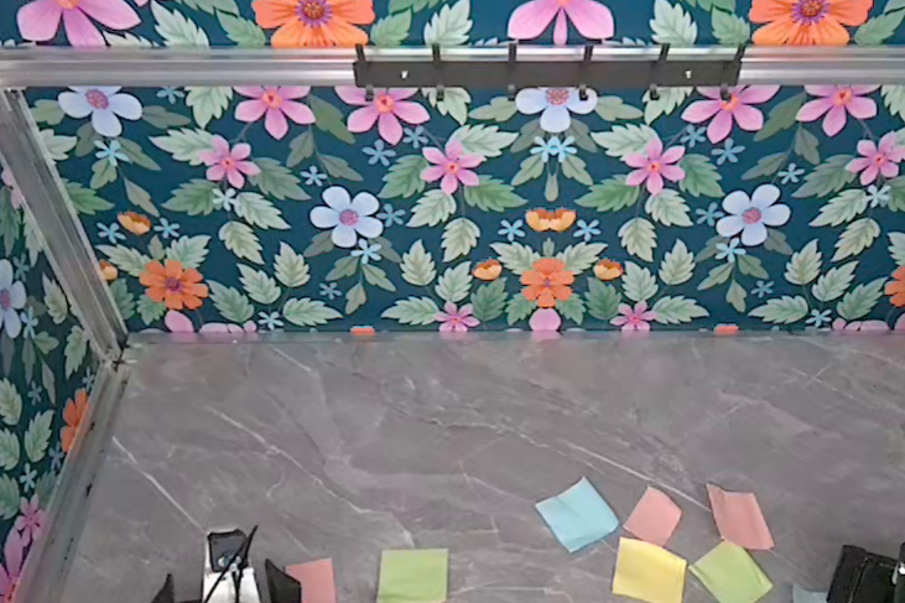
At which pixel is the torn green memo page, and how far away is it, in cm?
(728, 570), 100.6 cm
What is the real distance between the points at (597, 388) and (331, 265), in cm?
38.1
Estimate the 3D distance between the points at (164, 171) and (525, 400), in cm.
51.2
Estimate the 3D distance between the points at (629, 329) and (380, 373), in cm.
35.0
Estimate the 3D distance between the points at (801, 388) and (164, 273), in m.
0.845
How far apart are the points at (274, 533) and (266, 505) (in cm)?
3.9
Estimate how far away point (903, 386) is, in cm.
118.1
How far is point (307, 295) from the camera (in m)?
1.207
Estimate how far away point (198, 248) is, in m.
1.145
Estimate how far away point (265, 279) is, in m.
1.189
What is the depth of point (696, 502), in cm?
105.9
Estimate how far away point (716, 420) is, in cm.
114.6
